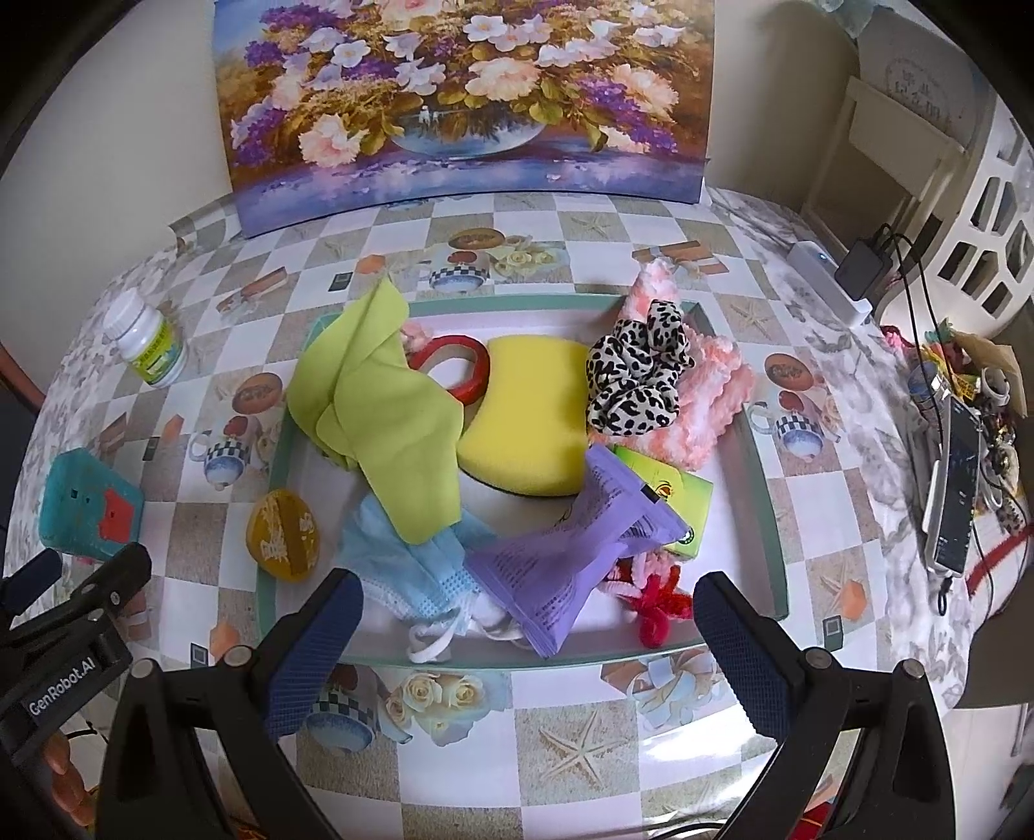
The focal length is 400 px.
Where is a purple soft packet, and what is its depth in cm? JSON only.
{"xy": [543, 576], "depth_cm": 16.8}
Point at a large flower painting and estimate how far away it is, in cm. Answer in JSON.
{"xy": [554, 115], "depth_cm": 31.3}
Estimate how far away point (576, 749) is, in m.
0.169
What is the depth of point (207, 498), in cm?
22.7
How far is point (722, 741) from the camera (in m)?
0.166
